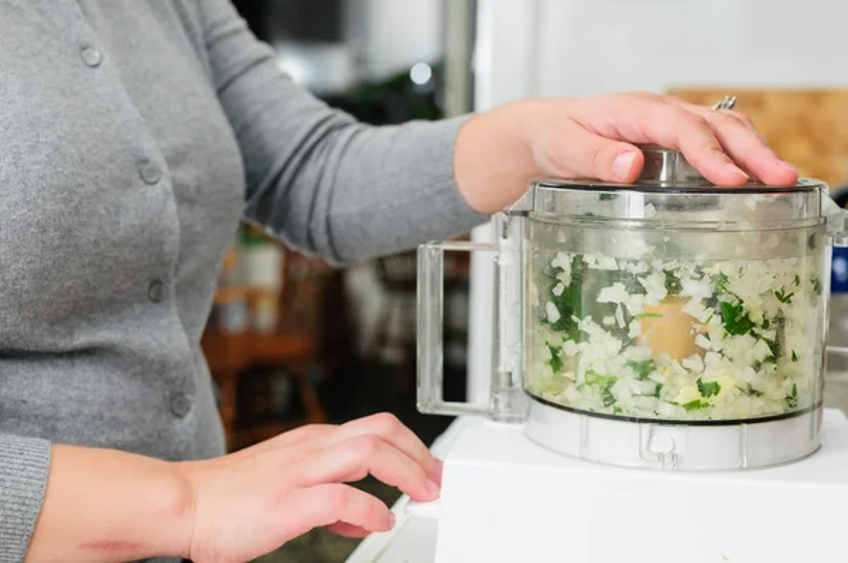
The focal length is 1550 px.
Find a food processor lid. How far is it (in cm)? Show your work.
Location: (677, 198)
Edges: (508, 210), (830, 201)
Span in pixels = √((830 − 508)² + (210 − 201)²) = 322 px
Physical span ≈ 18.0 cm
Depth = focal length × physical span ÷ span in pixels = 1550 × 18.0 ÷ 322 = 86.6 cm
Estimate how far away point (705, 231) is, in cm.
85.2
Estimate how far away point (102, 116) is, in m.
1.014
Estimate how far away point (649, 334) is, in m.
0.852
